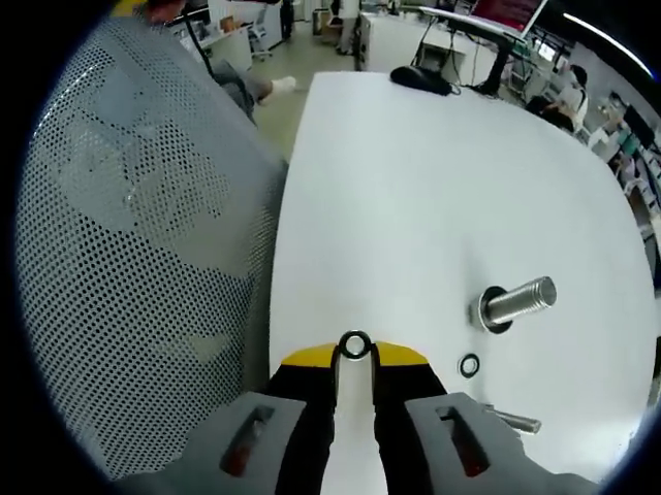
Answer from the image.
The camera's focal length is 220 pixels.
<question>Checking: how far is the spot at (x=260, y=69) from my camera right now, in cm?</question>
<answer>233.6 centimetres</answer>
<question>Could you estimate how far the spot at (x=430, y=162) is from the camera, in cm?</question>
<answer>20.4 centimetres</answer>
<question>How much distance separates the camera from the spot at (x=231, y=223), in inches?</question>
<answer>6.0 inches</answer>
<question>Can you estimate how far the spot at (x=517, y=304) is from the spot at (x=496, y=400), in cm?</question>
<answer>8.9 centimetres</answer>
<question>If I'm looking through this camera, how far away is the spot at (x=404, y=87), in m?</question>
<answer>0.290 metres</answer>
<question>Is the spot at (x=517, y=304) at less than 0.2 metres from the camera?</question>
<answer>yes</answer>
